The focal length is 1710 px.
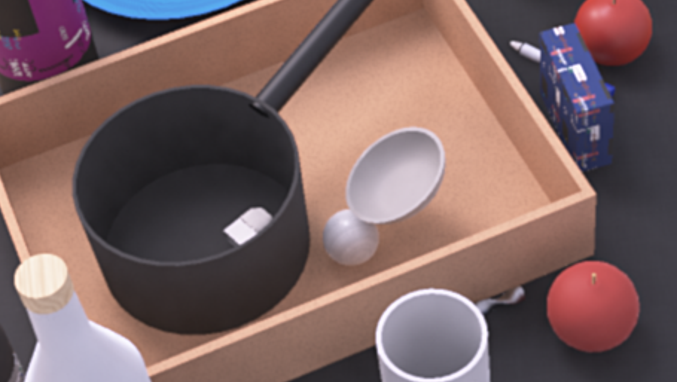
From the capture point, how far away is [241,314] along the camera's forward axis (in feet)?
4.17

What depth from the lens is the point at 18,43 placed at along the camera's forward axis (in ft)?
4.50

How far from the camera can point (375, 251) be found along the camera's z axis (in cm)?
131.4

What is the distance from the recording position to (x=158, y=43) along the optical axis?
1.37 metres

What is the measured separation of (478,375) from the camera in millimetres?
1131

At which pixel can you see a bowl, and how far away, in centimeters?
(396,176), 130.7 centimeters

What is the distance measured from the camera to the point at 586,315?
1201mm

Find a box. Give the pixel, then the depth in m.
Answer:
[576, 97], 1.295 m

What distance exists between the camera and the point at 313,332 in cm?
122.0

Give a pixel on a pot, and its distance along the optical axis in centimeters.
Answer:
(204, 183), 136.6 centimeters
